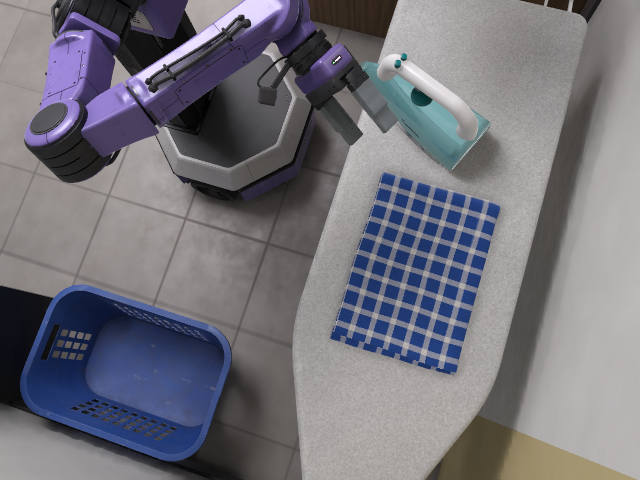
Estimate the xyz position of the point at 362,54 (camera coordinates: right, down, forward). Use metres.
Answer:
(0.153, -0.668, 2.184)

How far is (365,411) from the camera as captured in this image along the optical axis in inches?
42.33

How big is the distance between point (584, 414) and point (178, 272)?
151.7 cm

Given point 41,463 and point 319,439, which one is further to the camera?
point 41,463

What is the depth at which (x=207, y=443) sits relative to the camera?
1.940 m

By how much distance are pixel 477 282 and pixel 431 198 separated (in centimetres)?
17.7

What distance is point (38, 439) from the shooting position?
1657mm

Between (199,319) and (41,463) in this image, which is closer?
(41,463)

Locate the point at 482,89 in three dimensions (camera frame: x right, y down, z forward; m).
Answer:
(0.318, -0.294, 1.186)

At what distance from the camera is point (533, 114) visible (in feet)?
3.826

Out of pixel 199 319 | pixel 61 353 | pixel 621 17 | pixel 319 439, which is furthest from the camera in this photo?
pixel 199 319

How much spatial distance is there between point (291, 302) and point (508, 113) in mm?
1061

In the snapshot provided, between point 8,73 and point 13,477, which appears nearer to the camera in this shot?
point 13,477

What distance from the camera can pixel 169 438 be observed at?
5.926ft

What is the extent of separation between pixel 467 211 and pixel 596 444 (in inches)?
19.60

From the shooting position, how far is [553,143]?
1.151m

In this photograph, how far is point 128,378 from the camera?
2001 millimetres

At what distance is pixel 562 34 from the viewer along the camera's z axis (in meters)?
1.196

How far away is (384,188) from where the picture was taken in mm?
1150

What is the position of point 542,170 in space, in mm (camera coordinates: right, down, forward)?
(419, -131, 1141)

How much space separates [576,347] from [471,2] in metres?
0.718

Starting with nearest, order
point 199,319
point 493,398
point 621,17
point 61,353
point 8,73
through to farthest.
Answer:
point 621,17 < point 493,398 < point 61,353 < point 199,319 < point 8,73

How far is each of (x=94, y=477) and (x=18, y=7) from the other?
1819mm
